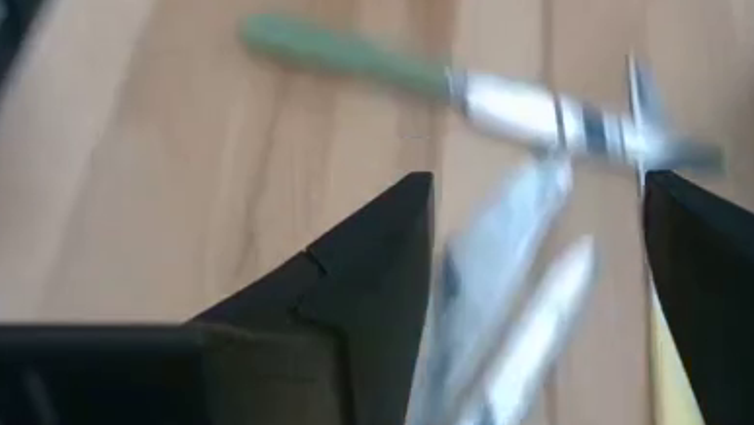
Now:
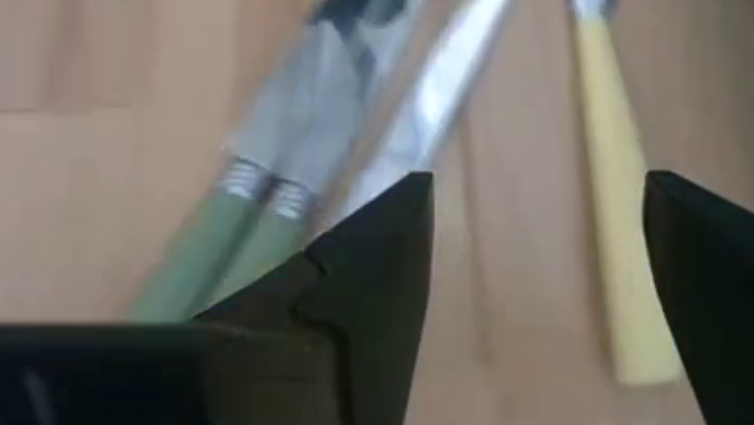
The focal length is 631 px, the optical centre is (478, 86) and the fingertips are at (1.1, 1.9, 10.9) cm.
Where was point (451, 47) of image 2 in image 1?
[547, 300]
